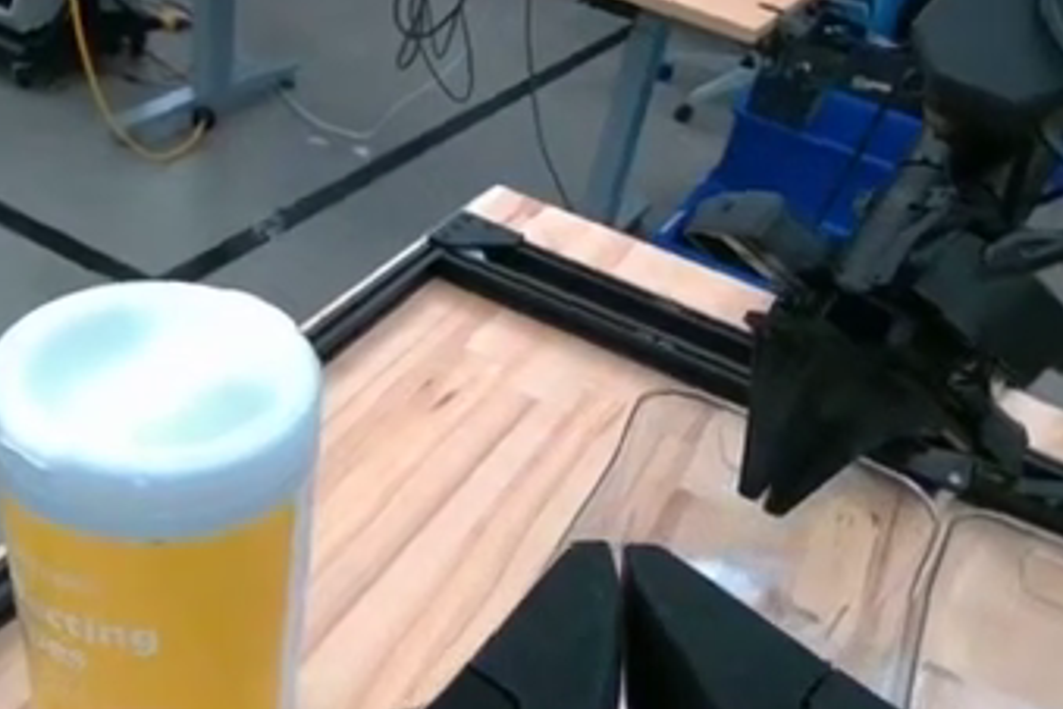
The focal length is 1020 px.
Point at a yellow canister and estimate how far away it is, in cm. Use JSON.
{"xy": [155, 381], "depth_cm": 32.5}
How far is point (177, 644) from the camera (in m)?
0.342
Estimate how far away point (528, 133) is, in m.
3.235
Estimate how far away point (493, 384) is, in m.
0.720
